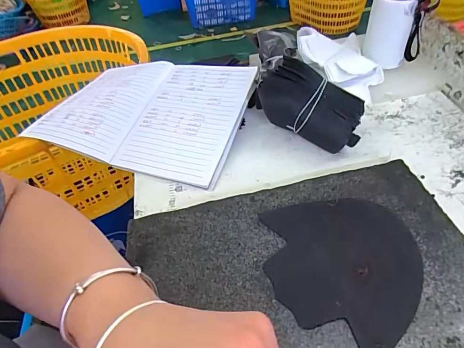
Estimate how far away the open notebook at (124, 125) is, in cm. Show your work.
Endpoints: (20, 133), (217, 180)
True size ≈ 34.8 cm
Size in the image = sqrt((217 - 20)^2 + (180 - 133)^2) = 203 px
Focal length ≈ 340 px
Distance from the camera = focal length * true size / size in the image = 340 * 34.8 / 203 = 58.3 cm
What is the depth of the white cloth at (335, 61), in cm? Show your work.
Endpoints: (298, 29), (382, 82)
True size ≈ 17.9 cm
Size in the image = sqrt((382 - 298)^2 + (82 - 29)^2) = 99 px
Distance from the camera = focal length * true size / size in the image = 340 * 17.9 / 99 = 61.5 cm
